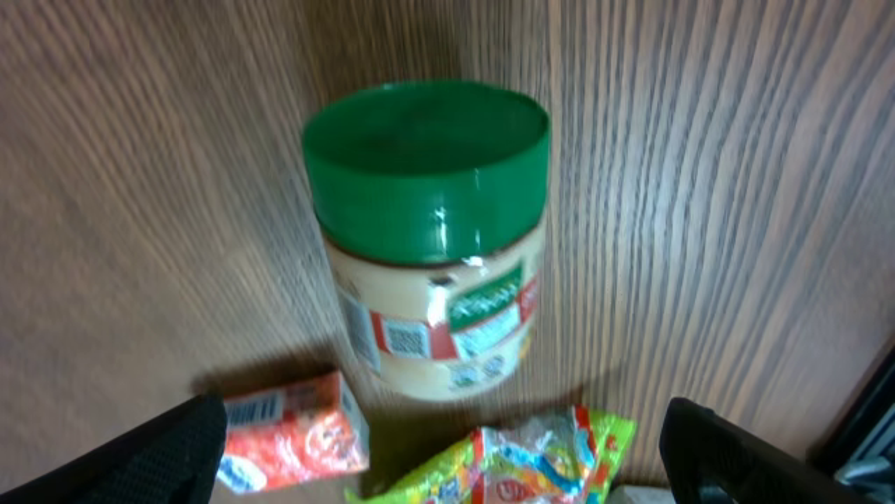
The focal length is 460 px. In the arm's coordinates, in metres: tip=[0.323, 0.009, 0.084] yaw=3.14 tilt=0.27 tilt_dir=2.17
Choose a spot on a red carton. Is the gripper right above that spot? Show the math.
Red carton: at (297, 424)
Going straight down, the gripper lands at: (404, 186)
Error right in the picture ~ -0.056 m
Error up in the picture ~ -0.099 m
Picture right, in the arm's axes = (cos(yaw), sin(yaw)) = (cos(3.14), sin(3.14)) = (-1.000, 0.002)
Picture up, in the arm's axes = (-sin(yaw), cos(yaw)) = (-0.002, -1.000)
Move = error right * picture right + error up * picture up = -0.056 * (-1.000, 0.002) + (-0.099) * (-0.002, -1.000) = (0.056, 0.099) m
Goal = tip + move = (0.323, 0.009) + (0.056, 0.099) = (0.379, 0.108) m
Distance to move = sqrt(0.056**2 + 0.099**2) = 0.114 m
Lined up (within 0.02 m)? 0.114 >= 0.02, so no
